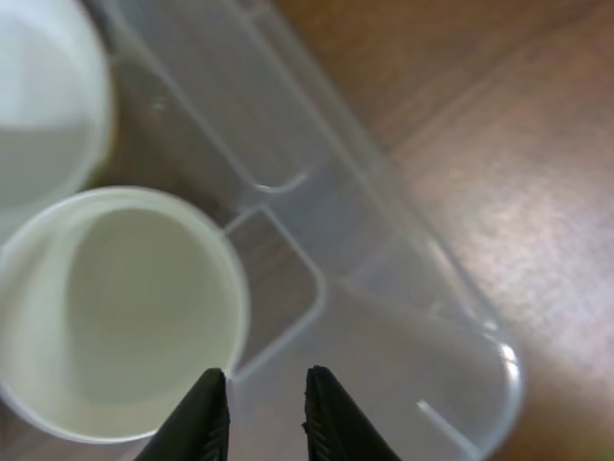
From this vantage point, how far off is pixel (510, 169)? Answer in m.
The camera is 0.290 m from pixel (510, 169).
Does the camera see pixel (499, 439) at a greater distance than pixel (262, 323)?
Yes
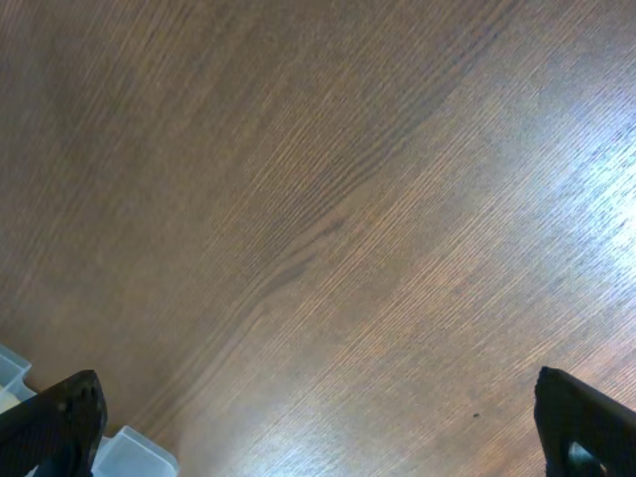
From this vantage point, how far off is pixel (380, 21)? Answer in m.
The camera is 0.277 m from pixel (380, 21).
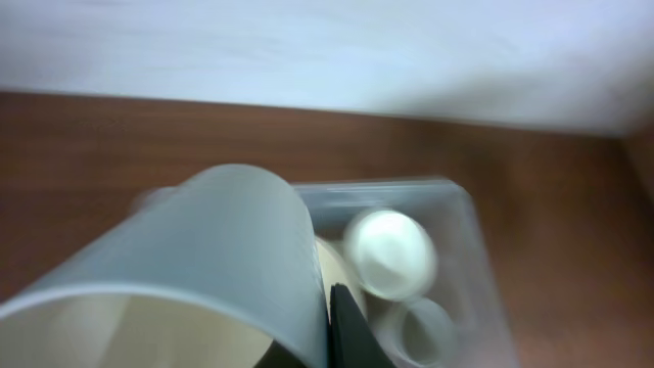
From this vantage point, how far off is pixel (134, 49)? Answer in m.
The camera is 0.432 m from pixel (134, 49).
